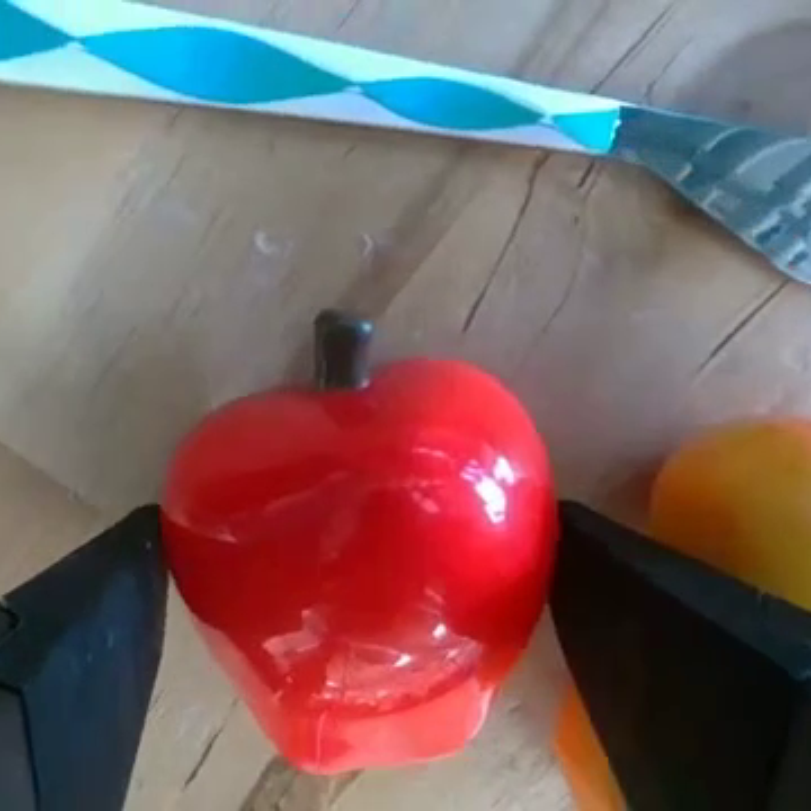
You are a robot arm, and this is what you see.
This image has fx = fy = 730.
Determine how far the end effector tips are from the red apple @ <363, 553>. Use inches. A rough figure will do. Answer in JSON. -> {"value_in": 1}
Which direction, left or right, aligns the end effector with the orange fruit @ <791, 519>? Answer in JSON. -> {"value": "right"}
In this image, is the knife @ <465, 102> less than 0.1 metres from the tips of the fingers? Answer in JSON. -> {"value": true}
